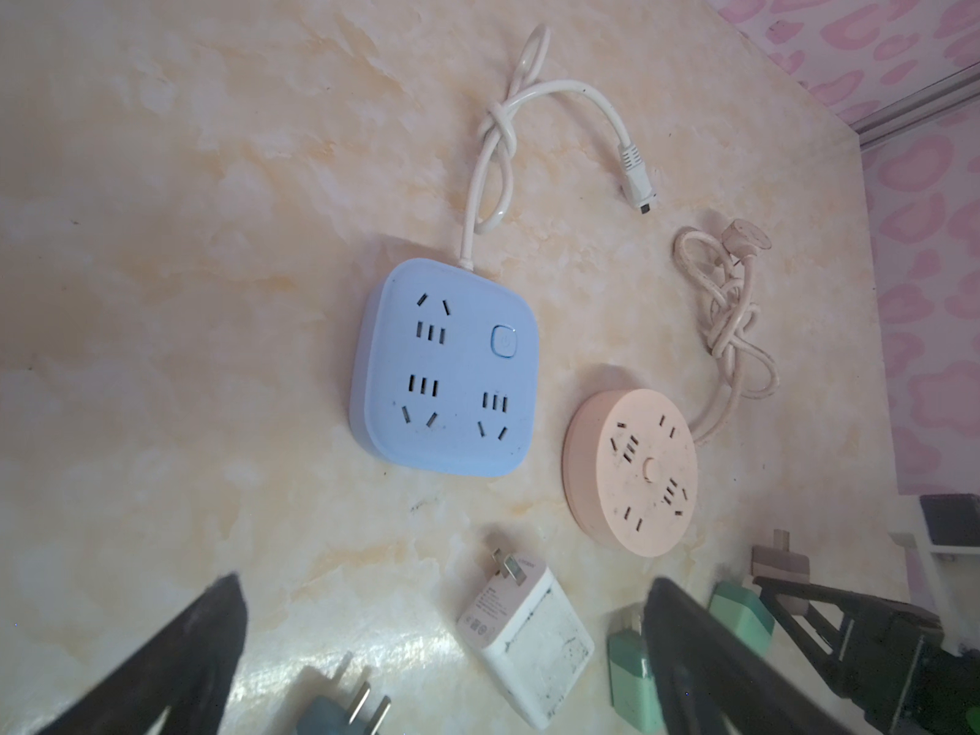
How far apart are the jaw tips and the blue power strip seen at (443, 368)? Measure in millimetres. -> 119 millimetres.
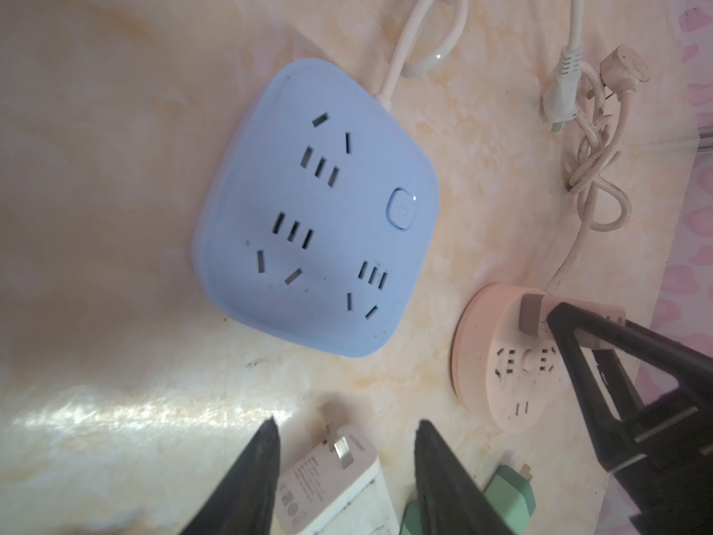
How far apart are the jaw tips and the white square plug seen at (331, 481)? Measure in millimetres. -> 68 millimetres.
